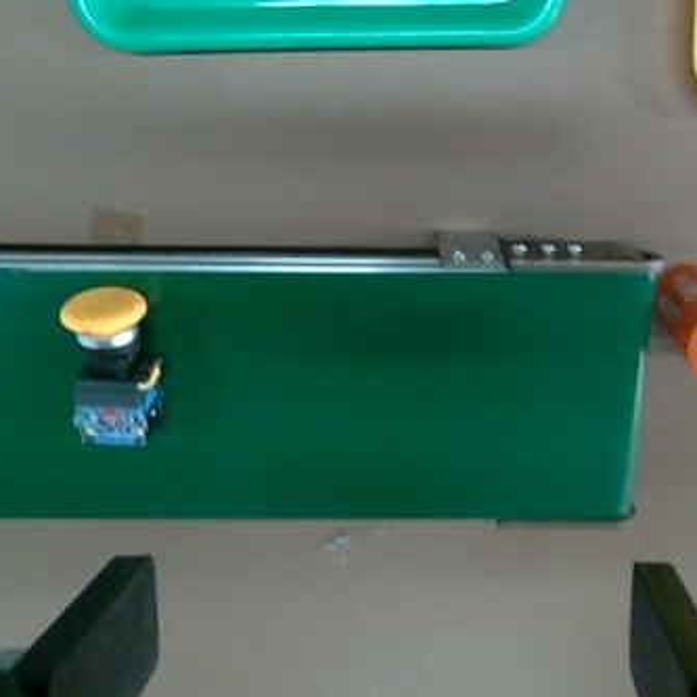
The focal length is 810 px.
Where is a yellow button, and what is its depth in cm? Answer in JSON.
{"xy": [107, 310], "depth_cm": 39.9}
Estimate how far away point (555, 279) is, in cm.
41.6
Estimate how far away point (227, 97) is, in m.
0.450
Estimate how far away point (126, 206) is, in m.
0.468
